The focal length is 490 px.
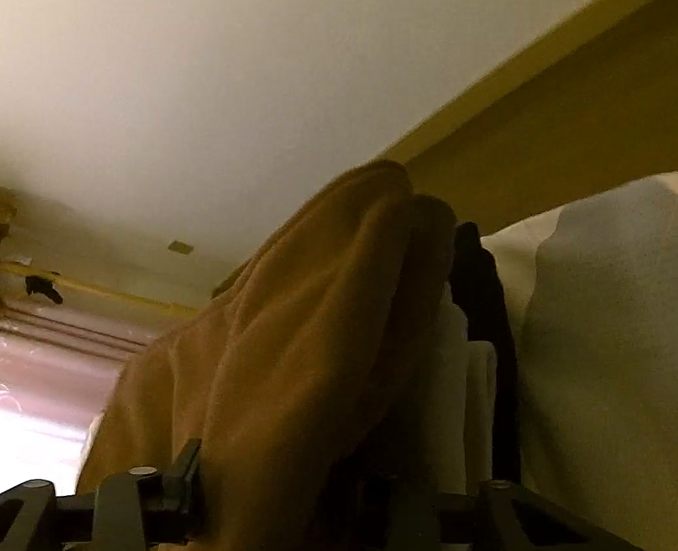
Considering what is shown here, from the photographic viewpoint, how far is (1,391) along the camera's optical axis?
1516mm

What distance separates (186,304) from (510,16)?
6.009 feet

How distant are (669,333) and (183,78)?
4.009 ft

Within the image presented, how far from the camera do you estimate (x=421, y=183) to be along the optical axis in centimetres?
140.0

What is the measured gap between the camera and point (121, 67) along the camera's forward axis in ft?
3.532

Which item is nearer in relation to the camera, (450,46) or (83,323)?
(450,46)

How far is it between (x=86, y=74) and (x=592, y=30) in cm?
123.6

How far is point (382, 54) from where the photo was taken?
42.17 inches

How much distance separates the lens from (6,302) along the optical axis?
1.541m

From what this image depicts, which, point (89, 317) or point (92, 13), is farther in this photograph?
point (89, 317)

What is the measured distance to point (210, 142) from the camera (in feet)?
4.483

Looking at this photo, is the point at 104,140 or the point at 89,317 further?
the point at 89,317

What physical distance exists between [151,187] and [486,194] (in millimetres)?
1073

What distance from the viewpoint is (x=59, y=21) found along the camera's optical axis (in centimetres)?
91.7

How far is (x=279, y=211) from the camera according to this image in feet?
5.595

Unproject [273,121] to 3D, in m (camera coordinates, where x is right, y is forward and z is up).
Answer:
(-0.169, 1.291, 0.428)

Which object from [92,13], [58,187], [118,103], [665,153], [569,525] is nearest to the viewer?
[569,525]

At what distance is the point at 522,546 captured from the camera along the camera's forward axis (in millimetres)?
63

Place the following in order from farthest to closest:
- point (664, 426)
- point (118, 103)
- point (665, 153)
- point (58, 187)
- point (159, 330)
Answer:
point (159, 330) → point (58, 187) → point (118, 103) → point (665, 153) → point (664, 426)

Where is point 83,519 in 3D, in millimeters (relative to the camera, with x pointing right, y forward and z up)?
(-47, 74, -45)

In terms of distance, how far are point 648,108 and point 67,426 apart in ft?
6.939

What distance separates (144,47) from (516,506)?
1.229 m

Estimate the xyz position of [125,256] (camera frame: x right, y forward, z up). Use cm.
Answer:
(-92.5, 199.8, 10.0)
